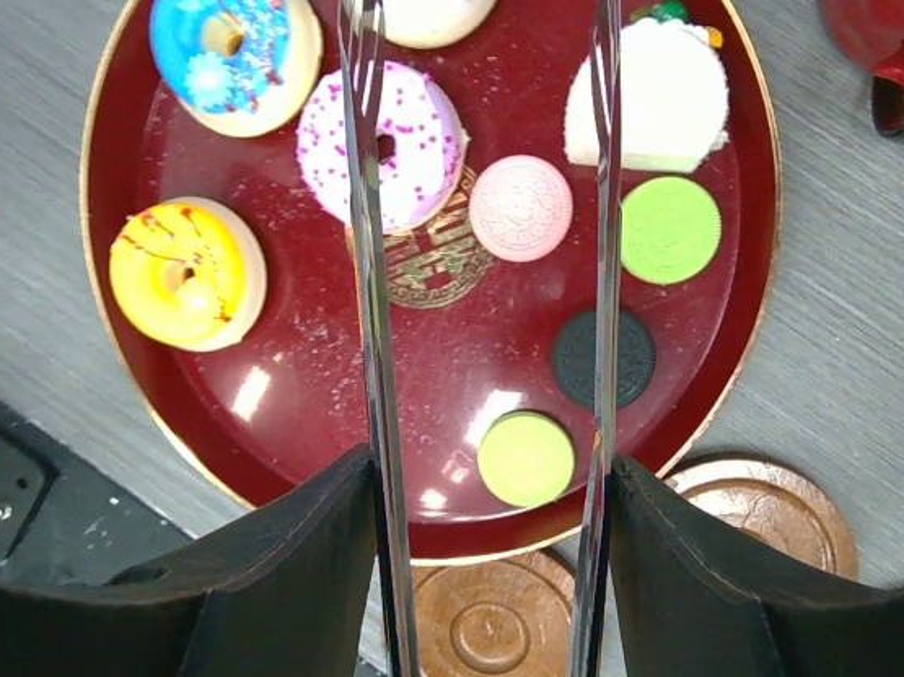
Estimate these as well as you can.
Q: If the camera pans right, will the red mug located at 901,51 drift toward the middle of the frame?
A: yes
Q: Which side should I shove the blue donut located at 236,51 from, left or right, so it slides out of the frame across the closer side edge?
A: right
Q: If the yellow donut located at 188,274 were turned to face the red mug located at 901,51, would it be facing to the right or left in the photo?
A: right
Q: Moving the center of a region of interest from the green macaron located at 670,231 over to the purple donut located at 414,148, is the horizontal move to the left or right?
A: left
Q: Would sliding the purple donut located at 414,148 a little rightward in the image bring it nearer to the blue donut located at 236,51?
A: no
